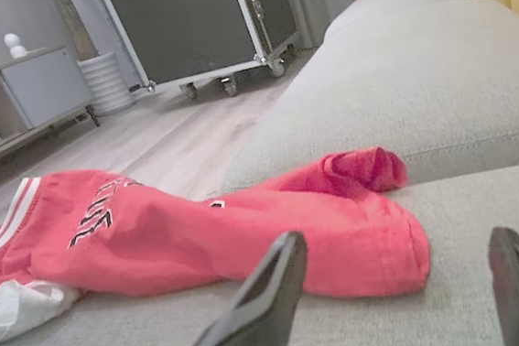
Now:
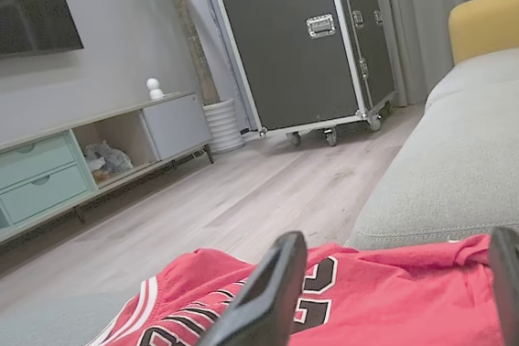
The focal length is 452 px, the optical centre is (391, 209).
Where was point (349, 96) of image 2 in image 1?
[244, 39]
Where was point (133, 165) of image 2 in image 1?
[0, 136]
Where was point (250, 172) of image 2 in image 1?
[141, 132]
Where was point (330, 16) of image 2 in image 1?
out of view
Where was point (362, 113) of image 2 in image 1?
[260, 58]
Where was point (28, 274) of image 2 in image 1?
out of view
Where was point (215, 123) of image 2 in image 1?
[96, 80]
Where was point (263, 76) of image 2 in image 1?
[142, 22]
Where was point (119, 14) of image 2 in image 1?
out of view
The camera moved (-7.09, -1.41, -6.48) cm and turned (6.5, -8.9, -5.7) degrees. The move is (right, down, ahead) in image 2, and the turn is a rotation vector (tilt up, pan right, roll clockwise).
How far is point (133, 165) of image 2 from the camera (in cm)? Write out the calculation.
In image 1: (0, 136)
Lens distortion: too large to triangulate
Depth ≈ 264.3 cm
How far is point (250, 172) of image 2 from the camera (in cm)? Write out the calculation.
In image 1: (141, 132)
Lens distortion: small
Corrected for the turn = (141, 132) rotated by (-6.5, 8.9, 5.7) degrees = (234, 168)
Shift in x = 234 - 250 = -16 px
Pixels from centre = 234 - 391 = -157 px
Depth = (focal length · move right - pixels from centre · move ahead) / shift = (452 · (-7.09) - (-157) · (-6.48)) / (-16) = (-3204.68 - 1017.36) / (-16) = -4222.04 / (-16) = 263.9 cm
